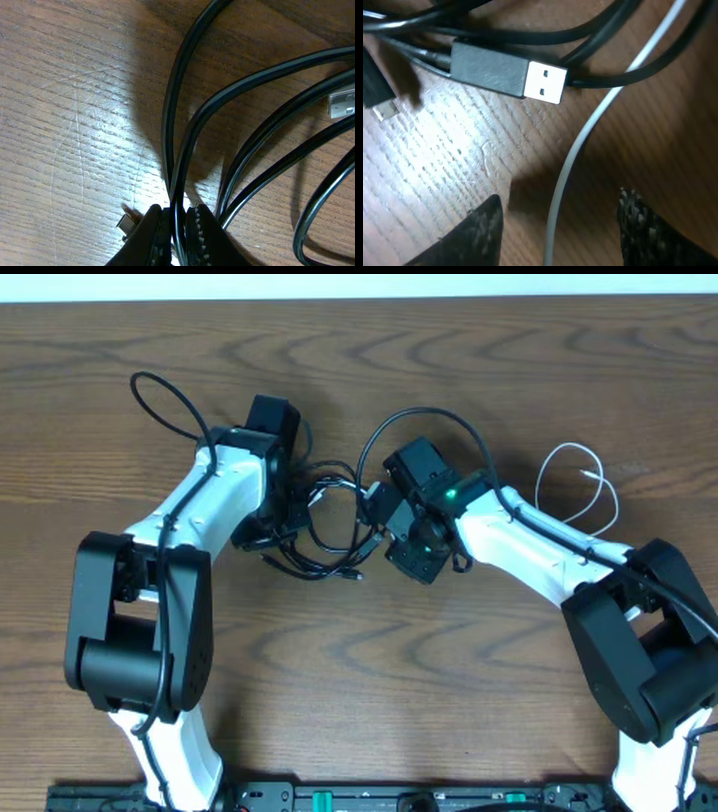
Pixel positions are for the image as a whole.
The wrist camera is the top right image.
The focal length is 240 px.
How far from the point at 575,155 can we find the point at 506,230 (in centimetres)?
4.7

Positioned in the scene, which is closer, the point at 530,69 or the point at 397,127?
the point at 530,69

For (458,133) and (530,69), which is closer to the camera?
(530,69)

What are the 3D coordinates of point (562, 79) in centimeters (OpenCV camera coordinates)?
(0.7, -1.7, 7.8)

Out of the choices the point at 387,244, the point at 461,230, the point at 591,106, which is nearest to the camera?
the point at 461,230

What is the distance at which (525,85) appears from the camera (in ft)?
0.268

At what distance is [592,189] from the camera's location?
10.1 centimetres

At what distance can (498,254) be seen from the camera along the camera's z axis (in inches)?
4.04

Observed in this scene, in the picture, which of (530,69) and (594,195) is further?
(594,195)

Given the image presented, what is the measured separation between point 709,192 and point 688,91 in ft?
0.145

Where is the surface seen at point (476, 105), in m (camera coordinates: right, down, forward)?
(-0.026, -0.011, 0.099)

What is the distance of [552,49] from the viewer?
0.297 ft

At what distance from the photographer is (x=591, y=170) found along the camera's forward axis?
9.9 centimetres

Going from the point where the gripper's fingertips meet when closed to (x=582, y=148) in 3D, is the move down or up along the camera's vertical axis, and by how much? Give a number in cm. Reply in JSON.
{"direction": "up", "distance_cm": 2.8}

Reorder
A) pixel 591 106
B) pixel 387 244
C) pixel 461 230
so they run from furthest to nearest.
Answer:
pixel 387 244 > pixel 591 106 > pixel 461 230

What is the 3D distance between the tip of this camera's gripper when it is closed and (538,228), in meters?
0.017

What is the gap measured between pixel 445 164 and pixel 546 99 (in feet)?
0.180

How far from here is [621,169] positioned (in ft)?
0.322

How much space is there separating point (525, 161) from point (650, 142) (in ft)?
0.170

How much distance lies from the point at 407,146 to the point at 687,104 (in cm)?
11.6

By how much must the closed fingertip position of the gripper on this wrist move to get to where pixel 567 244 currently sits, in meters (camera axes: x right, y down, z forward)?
(0.007, 0.016, 0.014)

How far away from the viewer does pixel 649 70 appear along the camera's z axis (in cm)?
8.6

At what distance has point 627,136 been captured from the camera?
95 millimetres

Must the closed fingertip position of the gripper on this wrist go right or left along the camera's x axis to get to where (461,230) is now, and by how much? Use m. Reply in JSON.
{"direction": "left", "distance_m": 0.028}

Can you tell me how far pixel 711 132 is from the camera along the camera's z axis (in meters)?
0.091

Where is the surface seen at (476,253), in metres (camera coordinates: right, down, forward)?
(-0.021, 0.039, 0.079)
